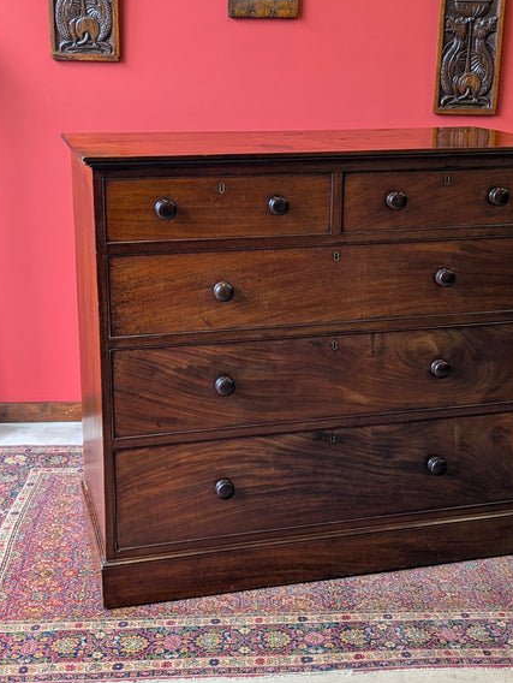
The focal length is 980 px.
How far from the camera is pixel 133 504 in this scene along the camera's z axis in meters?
2.39

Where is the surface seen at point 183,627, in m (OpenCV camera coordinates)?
(-0.17, 0.68, 2.35)

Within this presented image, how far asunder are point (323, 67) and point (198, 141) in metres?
0.98

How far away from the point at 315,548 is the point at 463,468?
45 centimetres

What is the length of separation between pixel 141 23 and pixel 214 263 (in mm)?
1254

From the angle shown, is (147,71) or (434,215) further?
(147,71)

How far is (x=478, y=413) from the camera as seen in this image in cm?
258

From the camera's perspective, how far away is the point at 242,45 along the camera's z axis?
3225mm

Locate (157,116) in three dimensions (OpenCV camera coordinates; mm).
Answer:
(-329, -753, 3253)

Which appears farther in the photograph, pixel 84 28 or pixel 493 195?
pixel 84 28

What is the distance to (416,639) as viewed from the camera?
2.29 m

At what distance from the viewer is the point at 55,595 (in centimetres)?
246

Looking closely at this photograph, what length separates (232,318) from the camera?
2.34 m

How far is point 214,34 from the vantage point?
321 cm

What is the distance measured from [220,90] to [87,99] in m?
0.44

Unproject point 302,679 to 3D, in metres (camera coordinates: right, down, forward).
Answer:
(0.10, 0.74, 2.15)

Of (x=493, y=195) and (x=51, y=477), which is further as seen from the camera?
(x=51, y=477)

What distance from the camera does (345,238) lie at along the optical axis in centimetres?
236

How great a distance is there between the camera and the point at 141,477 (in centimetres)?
238

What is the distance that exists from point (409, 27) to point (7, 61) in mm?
1335

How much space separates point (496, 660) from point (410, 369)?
2.37 ft
